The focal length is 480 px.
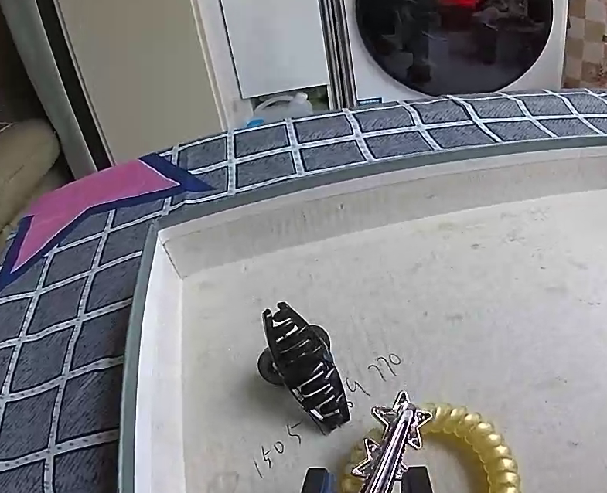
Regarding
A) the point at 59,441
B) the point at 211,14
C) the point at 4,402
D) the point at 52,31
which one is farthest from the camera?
the point at 211,14

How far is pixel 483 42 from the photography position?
1.078 meters

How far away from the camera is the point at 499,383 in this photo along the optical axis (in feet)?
0.483

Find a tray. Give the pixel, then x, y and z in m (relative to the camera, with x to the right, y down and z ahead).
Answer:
[148, 326], at (-0.058, 0.027, 0.168)

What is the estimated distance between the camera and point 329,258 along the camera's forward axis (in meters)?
0.214

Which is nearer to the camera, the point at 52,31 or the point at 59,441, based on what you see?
the point at 59,441

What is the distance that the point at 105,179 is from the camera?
34.8 centimetres

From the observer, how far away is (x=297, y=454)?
141mm

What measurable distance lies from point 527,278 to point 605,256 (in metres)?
0.046

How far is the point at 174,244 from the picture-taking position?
21.5 cm

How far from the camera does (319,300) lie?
19.5cm

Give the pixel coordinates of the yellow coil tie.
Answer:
(494, 471)

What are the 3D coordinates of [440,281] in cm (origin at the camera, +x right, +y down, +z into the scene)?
(5.6, 1.4, 19.1)

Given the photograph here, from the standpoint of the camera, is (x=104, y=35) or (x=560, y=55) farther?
(x=560, y=55)

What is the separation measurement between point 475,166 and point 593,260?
2.78 inches

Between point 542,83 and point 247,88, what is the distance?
77.9 cm

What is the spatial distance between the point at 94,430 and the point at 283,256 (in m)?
0.113

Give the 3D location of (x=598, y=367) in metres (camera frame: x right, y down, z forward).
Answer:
(0.105, 0.039, 0.143)

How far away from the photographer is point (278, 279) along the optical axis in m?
0.210
